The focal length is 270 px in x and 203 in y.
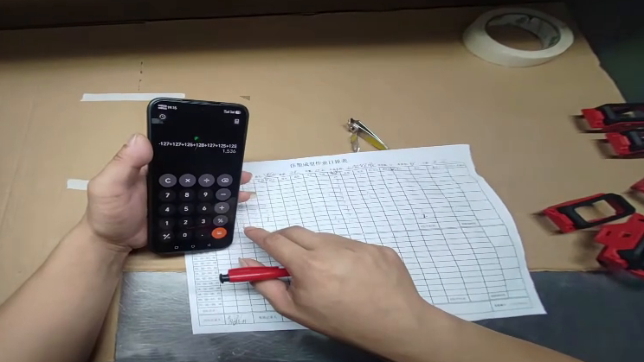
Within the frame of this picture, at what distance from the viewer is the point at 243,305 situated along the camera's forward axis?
0.227 metres

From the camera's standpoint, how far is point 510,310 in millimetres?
301

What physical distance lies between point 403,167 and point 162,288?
0.936ft

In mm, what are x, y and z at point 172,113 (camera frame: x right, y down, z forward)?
(-100, -67, 182)

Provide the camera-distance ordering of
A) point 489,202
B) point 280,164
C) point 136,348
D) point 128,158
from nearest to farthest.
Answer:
point 128,158
point 136,348
point 280,164
point 489,202

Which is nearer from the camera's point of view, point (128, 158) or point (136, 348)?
point (128, 158)

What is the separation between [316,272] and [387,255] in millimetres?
55

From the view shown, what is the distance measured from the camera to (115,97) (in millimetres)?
277

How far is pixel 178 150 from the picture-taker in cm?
19.1

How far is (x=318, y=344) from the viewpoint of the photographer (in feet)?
0.785

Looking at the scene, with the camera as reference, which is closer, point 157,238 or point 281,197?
point 157,238

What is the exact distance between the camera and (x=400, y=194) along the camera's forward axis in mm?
321

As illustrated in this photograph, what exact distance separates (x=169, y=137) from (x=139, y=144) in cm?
4.0

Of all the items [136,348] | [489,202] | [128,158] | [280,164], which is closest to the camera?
[128,158]

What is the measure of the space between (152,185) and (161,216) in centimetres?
3.6

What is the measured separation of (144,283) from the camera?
204 millimetres

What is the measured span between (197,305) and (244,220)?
0.116 meters

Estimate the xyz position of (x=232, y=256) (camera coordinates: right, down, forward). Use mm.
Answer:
(-76, 93, 243)

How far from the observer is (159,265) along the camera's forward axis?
218 mm

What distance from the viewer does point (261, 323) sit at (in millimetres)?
226

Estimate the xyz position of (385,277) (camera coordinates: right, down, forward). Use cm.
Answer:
(3.8, 8.2, 19.7)

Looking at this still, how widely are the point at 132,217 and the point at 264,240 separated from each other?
0.339 ft

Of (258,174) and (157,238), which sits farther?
(258,174)
